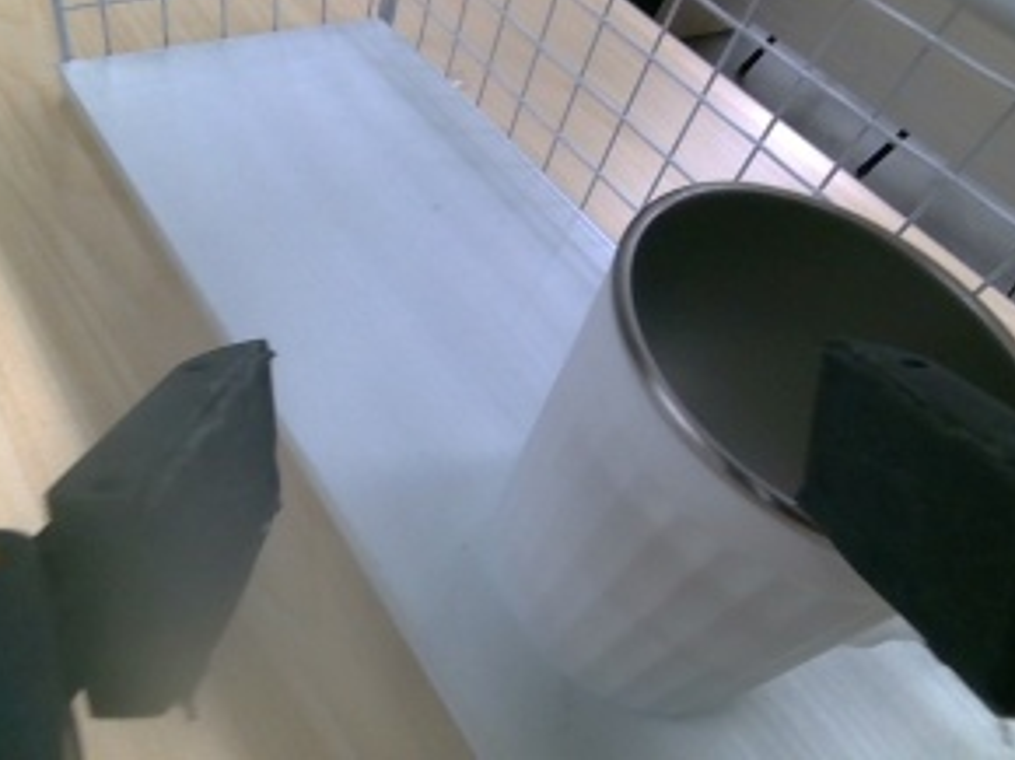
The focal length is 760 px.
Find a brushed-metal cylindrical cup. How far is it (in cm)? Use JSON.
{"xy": [680, 590], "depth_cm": 13.7}
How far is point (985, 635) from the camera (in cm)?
7.0
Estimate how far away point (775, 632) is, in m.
0.13
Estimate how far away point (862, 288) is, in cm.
16.9
